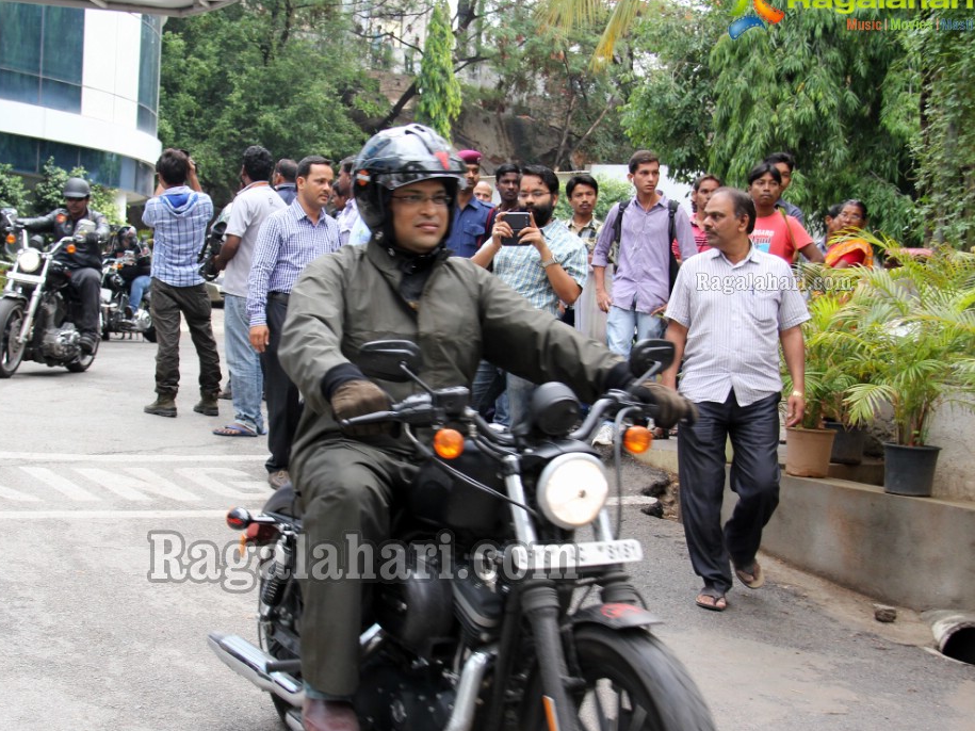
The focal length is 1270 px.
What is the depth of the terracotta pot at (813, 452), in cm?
693.8
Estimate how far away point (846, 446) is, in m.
7.18
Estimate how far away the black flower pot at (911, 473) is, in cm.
634.0
